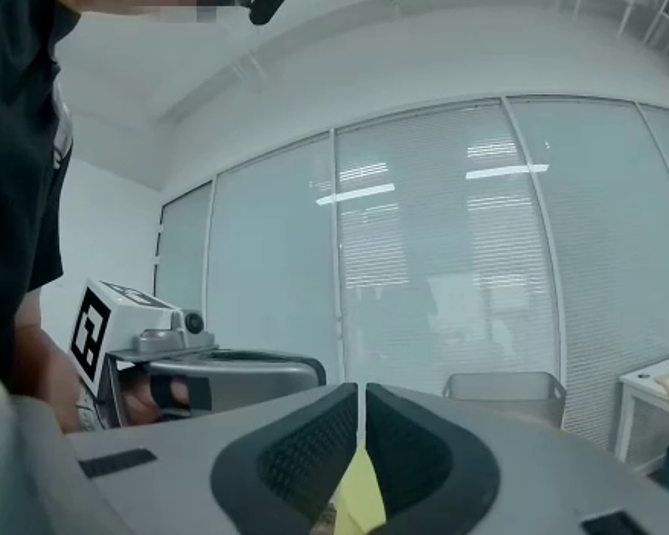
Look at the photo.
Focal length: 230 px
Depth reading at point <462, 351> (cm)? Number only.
94.9
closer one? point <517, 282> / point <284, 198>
point <517, 282>
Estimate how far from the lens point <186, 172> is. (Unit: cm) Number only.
205.3
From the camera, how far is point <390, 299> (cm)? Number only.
112.6
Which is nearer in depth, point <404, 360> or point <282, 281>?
point <404, 360>
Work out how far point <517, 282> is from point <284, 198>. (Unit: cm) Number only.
142.9
